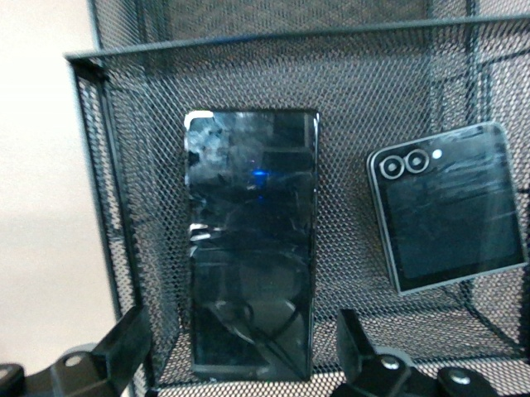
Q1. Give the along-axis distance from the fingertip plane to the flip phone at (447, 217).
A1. 1.4 centimetres

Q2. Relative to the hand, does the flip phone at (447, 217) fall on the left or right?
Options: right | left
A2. right

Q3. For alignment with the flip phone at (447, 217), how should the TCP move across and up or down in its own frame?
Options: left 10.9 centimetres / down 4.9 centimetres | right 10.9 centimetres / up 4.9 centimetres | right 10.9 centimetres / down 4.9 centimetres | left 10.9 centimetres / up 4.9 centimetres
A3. right 10.9 centimetres / up 4.9 centimetres

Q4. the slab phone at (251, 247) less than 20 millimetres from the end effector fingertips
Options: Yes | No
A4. No

